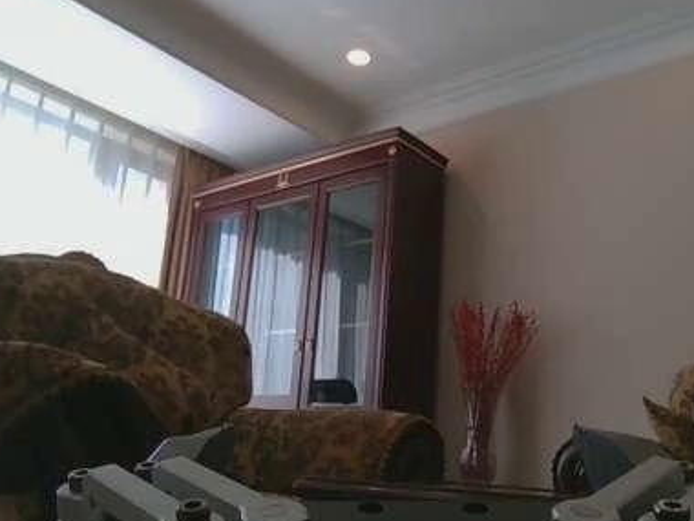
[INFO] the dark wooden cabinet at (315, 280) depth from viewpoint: 11.4 feet
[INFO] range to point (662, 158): 9.6 feet
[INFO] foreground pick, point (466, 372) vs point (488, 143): point (466, 372)
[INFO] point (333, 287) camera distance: 11.3 feet
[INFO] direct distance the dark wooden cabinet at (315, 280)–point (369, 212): 1.4 feet
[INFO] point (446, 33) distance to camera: 11.1 feet
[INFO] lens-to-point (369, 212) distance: 11.2 feet
